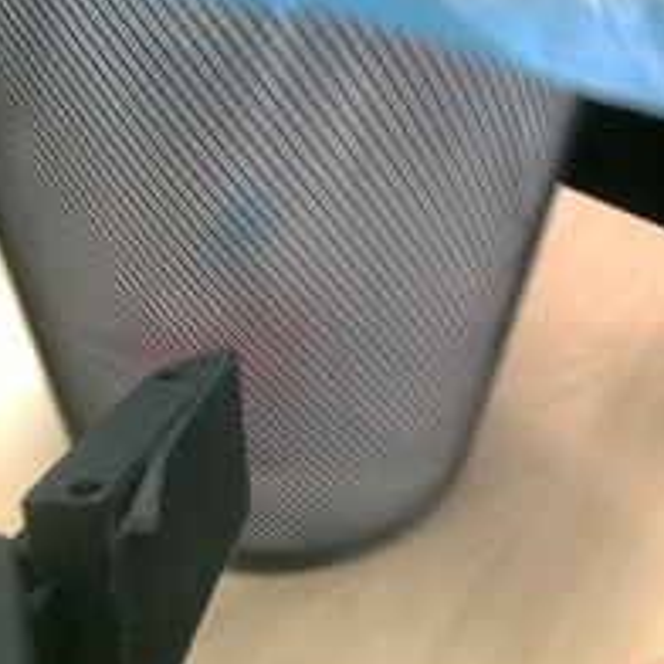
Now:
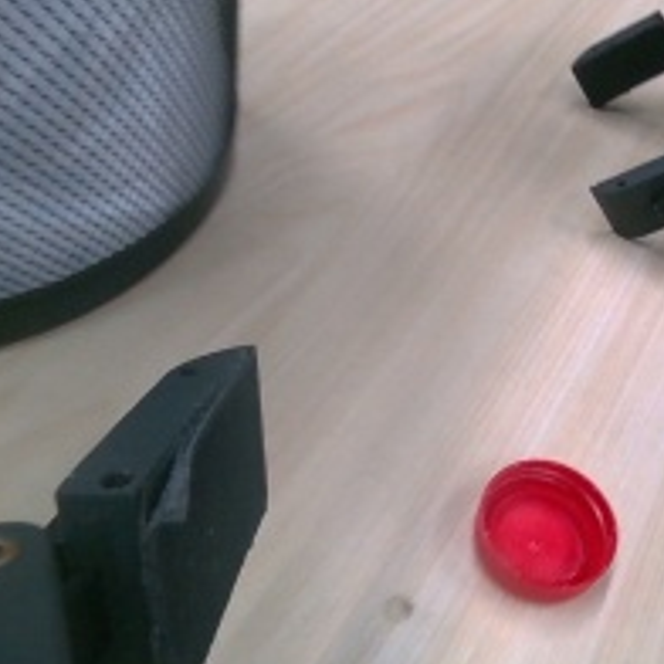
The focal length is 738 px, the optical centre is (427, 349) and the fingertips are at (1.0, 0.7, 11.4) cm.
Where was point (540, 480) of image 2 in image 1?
out of view
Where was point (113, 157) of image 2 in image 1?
[400, 436]
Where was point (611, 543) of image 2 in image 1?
out of view
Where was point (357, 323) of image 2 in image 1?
[561, 556]
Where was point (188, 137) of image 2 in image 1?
[449, 421]
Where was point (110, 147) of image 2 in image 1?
[400, 430]
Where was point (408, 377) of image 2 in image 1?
[598, 596]
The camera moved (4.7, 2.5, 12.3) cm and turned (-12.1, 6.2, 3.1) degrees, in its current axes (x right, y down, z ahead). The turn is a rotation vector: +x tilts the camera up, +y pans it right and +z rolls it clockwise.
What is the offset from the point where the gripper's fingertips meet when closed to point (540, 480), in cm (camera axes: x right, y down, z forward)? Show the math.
Same point in image 1: out of view, so can't triangulate
Depth by eye ≈ 18.3 cm
Right of the camera = (x − centre x) × depth ÷ focal length = (540 − 427) × 18.3 ÷ 738 = 2.8 cm
Down from the camera = (y − centre y) × depth ÷ focal length = (480 − 349) × 18.3 ÷ 738 = 3.2 cm
From the fingertips = (right, down, depth) − fingertips = (2.8, 3.2, 18.3) − (1.0, 0.7, 11.4) = (1.8, 2.5, 6.9) cm
Between the fingers? no
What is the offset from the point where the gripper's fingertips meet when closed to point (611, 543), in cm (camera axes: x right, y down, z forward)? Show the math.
Same point in image 1: out of view, so can't triangulate
Depth by eye ≈ 17.4 cm
Right of the camera = (x − centre x) × depth ÷ focal length = (611 − 427) × 17.4 ÷ 738 = 4.3 cm
Down from the camera = (y − centre y) × depth ÷ focal length = (543 − 349) × 17.4 ÷ 738 = 4.6 cm
From the fingertips = (right, down, depth) − fingertips = (4.3, 4.6, 17.4) − (1.0, 0.7, 11.4) = (3.3, 3.9, 6.0) cm
Between the fingers? no
